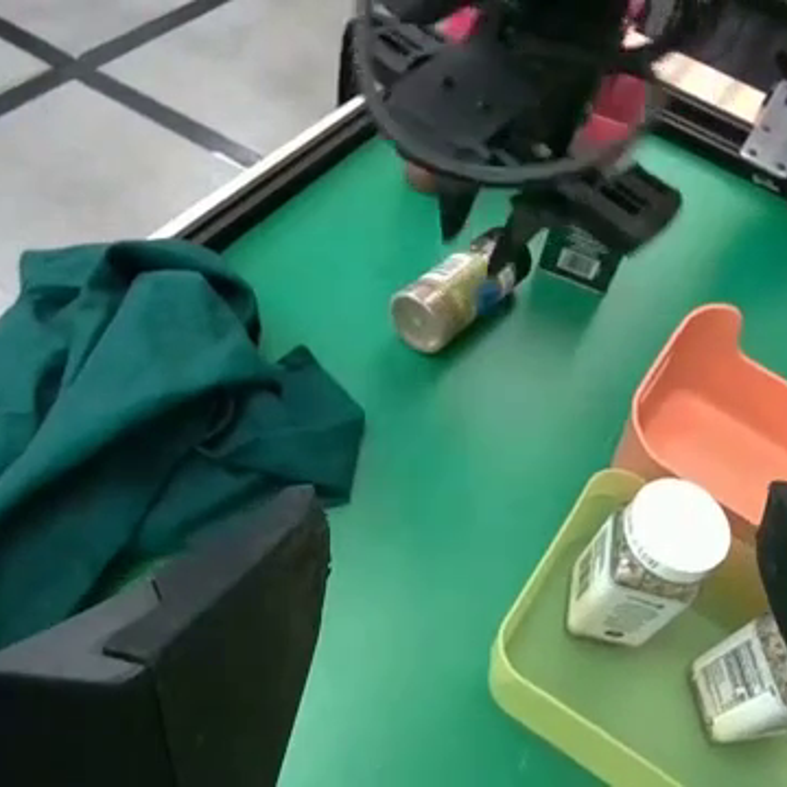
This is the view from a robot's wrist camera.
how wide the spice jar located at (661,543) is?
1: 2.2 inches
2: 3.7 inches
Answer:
1
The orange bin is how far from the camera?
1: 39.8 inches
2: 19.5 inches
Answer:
2
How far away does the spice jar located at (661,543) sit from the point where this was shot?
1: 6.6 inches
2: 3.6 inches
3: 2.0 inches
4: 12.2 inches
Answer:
4
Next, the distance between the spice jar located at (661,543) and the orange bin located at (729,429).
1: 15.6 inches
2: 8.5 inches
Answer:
2
